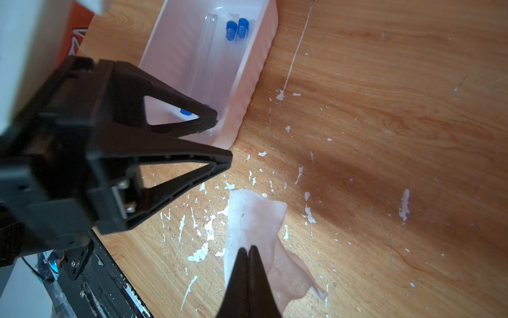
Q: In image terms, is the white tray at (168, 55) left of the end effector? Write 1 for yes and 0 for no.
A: 1
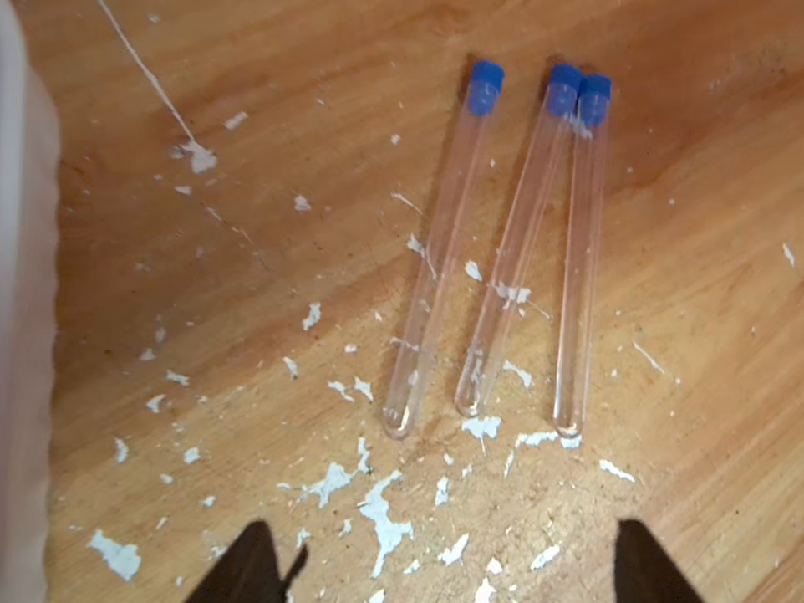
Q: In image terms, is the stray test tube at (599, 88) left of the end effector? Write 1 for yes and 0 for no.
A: 0
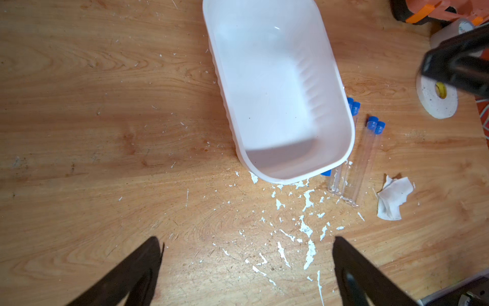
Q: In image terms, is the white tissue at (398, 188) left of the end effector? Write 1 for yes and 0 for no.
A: 0
